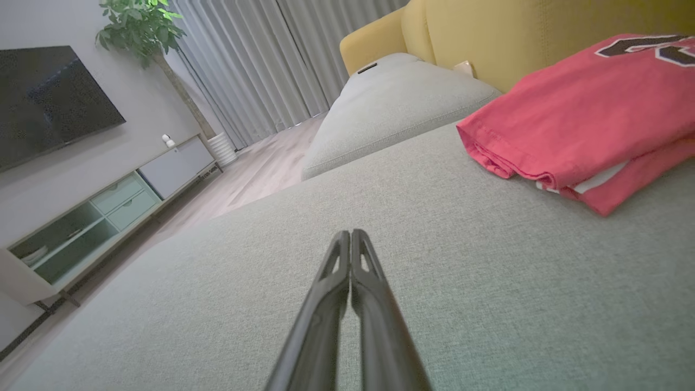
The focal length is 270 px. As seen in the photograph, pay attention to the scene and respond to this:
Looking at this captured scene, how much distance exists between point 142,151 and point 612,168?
333.8 centimetres

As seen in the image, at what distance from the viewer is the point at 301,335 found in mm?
63

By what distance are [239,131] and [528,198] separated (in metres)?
4.425

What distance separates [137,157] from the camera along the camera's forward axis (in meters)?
2.523

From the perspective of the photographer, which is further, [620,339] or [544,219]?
[544,219]

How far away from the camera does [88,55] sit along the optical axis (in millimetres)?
2313

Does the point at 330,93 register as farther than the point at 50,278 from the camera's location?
Yes

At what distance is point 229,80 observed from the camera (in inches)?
144.16

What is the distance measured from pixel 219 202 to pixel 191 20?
2844 mm

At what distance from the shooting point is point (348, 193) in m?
0.352

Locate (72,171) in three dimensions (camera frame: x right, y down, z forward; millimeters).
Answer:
(-2110, -349, 1957)

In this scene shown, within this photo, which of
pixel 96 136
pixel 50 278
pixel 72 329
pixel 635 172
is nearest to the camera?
pixel 635 172

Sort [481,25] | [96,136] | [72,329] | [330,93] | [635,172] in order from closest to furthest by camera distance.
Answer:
[635,172] < [72,329] < [481,25] < [96,136] < [330,93]

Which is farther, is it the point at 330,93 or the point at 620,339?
the point at 330,93

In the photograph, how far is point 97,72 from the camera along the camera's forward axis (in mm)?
2356

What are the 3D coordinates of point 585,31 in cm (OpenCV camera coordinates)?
(41.9, -32.8, 44.5)

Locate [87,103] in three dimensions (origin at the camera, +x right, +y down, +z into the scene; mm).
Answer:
(-2183, -948, 2140)

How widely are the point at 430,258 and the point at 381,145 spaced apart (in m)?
0.489

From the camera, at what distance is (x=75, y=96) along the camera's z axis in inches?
80.94

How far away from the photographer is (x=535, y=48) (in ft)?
1.641

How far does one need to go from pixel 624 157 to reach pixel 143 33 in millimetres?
3799

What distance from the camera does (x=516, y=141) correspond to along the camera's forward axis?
0.249m

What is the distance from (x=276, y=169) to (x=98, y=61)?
205.5 centimetres
